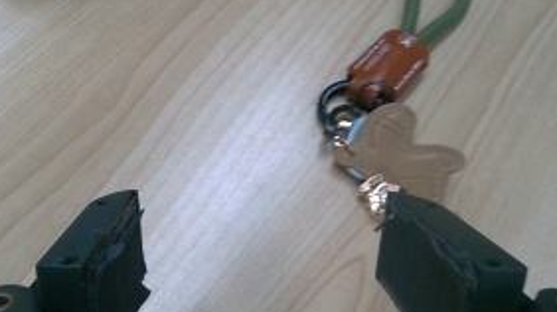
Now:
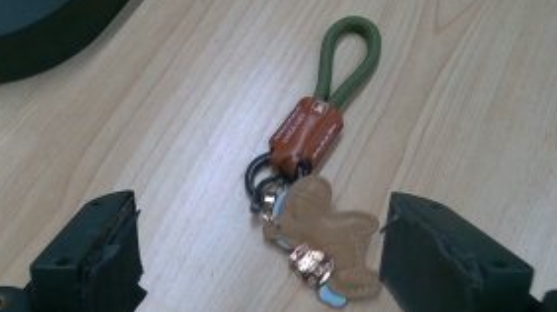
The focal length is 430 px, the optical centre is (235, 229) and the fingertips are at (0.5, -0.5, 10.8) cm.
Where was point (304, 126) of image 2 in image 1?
[388, 57]
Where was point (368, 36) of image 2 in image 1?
out of view
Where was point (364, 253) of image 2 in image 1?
[443, 192]
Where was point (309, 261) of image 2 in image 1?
[381, 194]
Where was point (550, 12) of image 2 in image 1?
out of view
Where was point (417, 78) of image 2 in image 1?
[508, 31]
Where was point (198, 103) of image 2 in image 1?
[273, 24]
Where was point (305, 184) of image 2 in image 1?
[387, 111]
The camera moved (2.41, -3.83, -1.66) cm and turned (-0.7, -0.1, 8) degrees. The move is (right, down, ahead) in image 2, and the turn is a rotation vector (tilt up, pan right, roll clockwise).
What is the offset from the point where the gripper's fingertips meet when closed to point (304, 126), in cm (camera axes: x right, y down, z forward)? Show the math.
Match in image 1: (388, 57)
Lens distortion: small
With the camera's turn undone = (388, 57) rotated by (0.7, 0.1, -8) degrees = (364, 31)
Shift in y = 31 - 126 = -95 px
Pixels from centre = 31 - 229 = -198 px
Depth = (focal length * move down - pixels from centre * move ahead) / shift = (430 * (-3.83) - (-198) * (-1.66)) / (-95) = (-1646.9 - 328.68) / (-95) = -1975.58 / (-95) = 20.8 cm
Right of the camera = (x - centre x) * depth / focal length = (304 - 235) * 20.8 / 430 = 3.3 cm
Down from the camera = (y - centre y) * depth / focal length = (126 - 229) * 20.8 / 430 = -5.0 cm
Offset = (right, down, depth) - fingertips = (3.3, -5.0, 20.8) - (0.5, -0.5, 10.8) = (2.8, -4.5, 10.0) cm
Between the fingers? no
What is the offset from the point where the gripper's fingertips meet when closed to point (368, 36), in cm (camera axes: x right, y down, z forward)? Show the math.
Match in image 1: out of view, so can't triangulate
Depth ≈ 23.1 cm
Right of the camera = (x - centre x) * depth / focal length = (368 - 235) * 23.1 / 430 = 7.1 cm
Down from the camera = (y - centre y) * depth / focal length = (36 - 229) * 23.1 / 430 = -10.4 cm
Offset = (right, down, depth) - fingertips = (7.1, -10.4, 23.1) - (0.5, -0.5, 10.8) = (6.6, -9.9, 12.3) cm
Between the fingers? no
